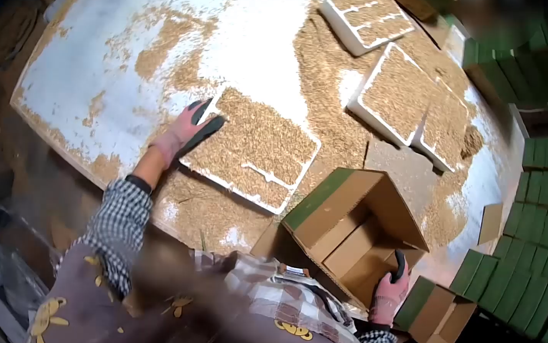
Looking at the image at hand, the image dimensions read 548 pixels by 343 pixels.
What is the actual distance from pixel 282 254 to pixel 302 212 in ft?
0.430

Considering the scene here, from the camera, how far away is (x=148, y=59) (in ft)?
1.605

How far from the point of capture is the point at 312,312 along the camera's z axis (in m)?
0.220

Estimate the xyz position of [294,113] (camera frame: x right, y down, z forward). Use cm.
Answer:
(5.0, -13.9, 55.6)

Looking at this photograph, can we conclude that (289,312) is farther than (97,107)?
No

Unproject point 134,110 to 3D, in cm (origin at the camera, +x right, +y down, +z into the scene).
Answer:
(-33.9, -15.4, 48.9)

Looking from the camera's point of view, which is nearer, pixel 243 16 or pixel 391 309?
pixel 391 309

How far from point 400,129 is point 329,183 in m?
0.236

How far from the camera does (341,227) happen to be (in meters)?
0.556

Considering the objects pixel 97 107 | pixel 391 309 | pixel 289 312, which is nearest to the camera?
pixel 289 312

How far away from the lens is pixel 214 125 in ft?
1.380

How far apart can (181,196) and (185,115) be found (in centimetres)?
18.6

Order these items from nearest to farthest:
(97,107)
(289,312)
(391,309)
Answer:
(289,312) < (391,309) < (97,107)

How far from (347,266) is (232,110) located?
46.6 centimetres

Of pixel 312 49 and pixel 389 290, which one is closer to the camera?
pixel 389 290

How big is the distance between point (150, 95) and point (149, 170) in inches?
9.95

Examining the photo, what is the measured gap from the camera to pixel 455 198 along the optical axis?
2.117ft

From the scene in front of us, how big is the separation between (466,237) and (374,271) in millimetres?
529

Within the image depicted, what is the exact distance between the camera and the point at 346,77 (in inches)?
22.39

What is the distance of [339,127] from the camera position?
55.2 cm

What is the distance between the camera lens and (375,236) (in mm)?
562

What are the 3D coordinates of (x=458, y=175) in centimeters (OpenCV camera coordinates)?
(64.9, 0.2, 64.0)

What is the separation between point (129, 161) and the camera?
499mm
